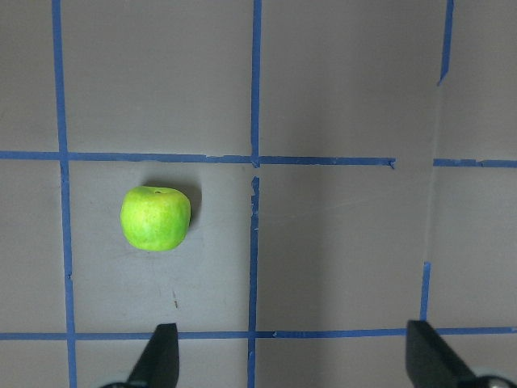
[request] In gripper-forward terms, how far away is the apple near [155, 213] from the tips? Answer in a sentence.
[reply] Measured along the approach axis, the fingertips are short of the apple near [155, 213] by 25.3 cm.
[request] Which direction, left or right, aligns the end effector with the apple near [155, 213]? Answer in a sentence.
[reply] With the gripper as reference, the apple near [155, 213] sits to the left.
